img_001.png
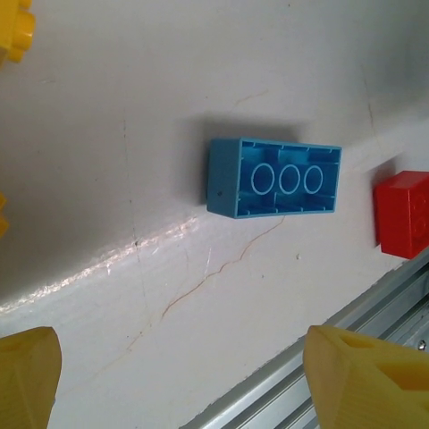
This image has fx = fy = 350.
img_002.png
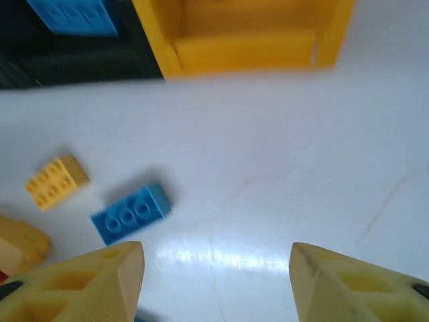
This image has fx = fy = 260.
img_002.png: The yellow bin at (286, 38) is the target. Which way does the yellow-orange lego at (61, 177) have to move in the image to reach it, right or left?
right
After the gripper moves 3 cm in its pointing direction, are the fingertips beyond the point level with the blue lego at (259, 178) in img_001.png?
No.
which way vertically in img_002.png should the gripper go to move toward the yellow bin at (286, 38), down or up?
up
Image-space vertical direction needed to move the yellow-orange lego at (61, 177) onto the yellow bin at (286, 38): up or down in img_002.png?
up
